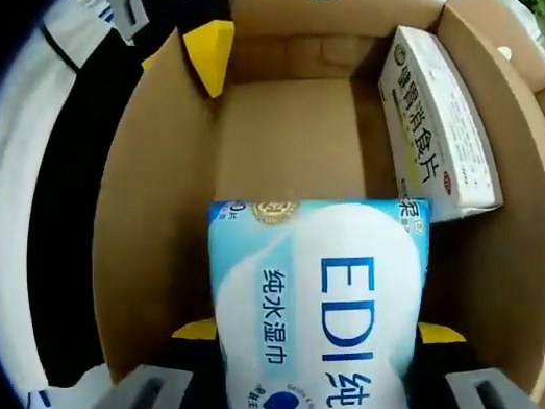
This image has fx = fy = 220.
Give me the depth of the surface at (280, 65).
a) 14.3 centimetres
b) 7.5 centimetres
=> a)
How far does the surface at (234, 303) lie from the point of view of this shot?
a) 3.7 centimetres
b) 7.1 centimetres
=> b)
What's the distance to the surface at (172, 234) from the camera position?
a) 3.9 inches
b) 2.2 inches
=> a)
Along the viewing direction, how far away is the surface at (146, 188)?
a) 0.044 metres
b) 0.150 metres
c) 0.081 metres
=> c)
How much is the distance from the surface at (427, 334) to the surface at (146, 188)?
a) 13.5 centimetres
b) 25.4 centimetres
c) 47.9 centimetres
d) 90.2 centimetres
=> a)
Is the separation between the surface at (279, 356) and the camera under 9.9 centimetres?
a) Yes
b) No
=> a)
